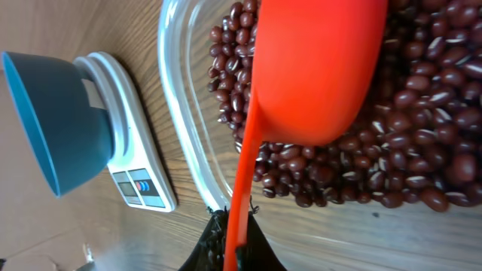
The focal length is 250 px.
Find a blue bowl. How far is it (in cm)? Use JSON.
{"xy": [65, 125], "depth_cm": 23.0}
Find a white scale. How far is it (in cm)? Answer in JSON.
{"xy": [138, 173], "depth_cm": 30.8}
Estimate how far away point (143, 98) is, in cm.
29.0
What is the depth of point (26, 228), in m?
0.843
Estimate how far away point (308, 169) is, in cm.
10.3
